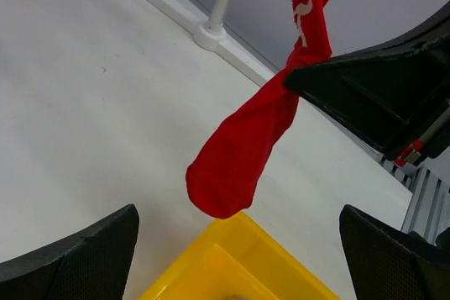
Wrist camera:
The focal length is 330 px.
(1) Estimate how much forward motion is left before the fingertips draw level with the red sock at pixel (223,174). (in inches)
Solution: That'd be 2.9 inches.
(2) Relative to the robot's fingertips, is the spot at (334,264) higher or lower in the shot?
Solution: In the shot, the spot at (334,264) appears lower than the robot's fingertips.
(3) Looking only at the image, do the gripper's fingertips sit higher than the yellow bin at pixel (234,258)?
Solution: Yes.
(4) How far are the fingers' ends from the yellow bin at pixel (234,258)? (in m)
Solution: Looks like 0.242 metres.
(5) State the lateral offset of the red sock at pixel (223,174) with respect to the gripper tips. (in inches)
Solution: Roughly 0.5 inches to the left.
